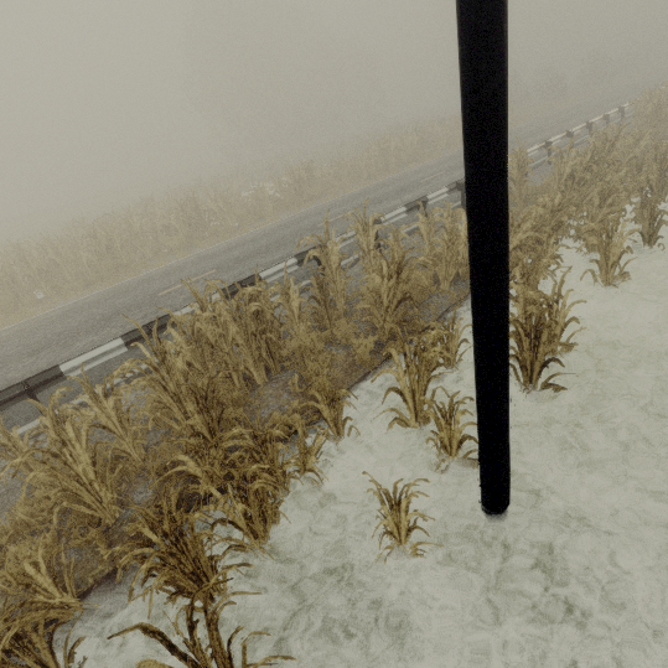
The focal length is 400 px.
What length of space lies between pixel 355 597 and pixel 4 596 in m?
3.68

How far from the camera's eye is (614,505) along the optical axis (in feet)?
13.8

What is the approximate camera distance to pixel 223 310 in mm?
5953

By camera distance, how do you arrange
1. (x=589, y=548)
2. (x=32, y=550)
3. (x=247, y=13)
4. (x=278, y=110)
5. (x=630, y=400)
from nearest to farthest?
1. (x=589, y=548)
2. (x=32, y=550)
3. (x=630, y=400)
4. (x=247, y=13)
5. (x=278, y=110)

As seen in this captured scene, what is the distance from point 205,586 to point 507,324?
9.25 ft

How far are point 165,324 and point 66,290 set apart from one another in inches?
380

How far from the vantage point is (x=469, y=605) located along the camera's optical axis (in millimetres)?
3718

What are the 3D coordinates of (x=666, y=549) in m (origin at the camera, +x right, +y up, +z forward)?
(3.21, -2.08, 3.72)

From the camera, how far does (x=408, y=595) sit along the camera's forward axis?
12.8ft

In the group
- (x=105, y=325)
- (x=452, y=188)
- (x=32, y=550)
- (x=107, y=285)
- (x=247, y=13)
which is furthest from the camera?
(x=247, y=13)

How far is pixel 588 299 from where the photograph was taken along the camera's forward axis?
7.98 meters

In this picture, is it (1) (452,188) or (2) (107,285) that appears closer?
(1) (452,188)

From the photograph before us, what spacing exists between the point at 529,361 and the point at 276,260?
8055 mm

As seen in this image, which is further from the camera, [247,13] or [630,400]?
[247,13]

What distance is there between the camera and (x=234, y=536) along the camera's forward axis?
4.86 m

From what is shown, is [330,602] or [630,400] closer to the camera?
[330,602]

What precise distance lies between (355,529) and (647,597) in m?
2.81

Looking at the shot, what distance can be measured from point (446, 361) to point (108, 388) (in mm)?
6071

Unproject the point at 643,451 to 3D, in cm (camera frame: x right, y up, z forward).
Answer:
(377, -142, 467)

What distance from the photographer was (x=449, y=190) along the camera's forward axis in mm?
12176
